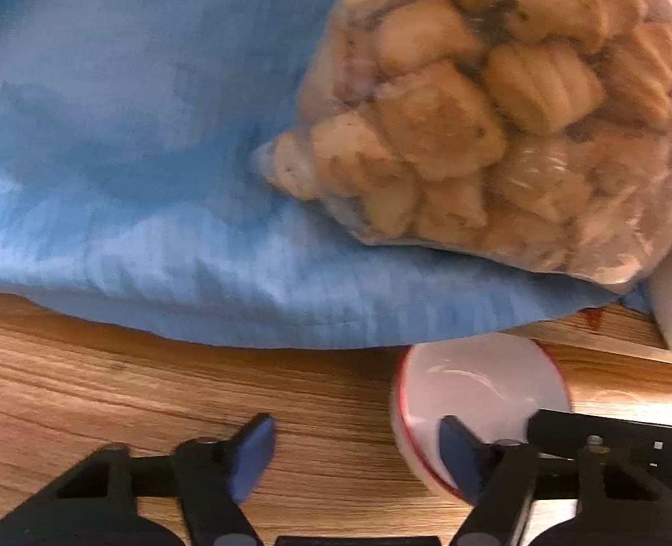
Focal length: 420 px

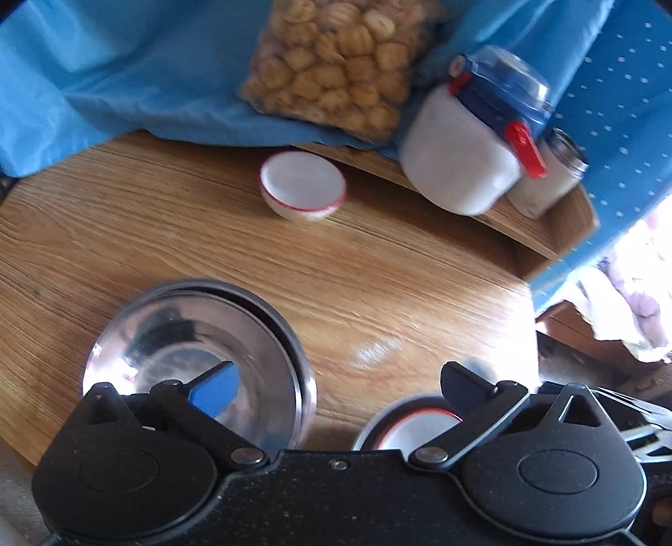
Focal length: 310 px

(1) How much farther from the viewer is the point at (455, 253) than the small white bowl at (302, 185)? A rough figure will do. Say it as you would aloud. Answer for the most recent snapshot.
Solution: five centimetres
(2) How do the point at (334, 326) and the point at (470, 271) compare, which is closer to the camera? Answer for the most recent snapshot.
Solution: the point at (334, 326)
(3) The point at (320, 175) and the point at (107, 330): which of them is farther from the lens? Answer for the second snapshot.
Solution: the point at (320, 175)
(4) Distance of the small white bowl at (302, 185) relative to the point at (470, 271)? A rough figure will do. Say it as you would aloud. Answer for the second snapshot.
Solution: twenty-one centimetres
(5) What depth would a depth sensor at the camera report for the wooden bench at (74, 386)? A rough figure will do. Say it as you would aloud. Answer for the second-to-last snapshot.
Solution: twelve centimetres
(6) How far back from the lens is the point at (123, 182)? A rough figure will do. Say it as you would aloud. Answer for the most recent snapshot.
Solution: twenty-seven centimetres
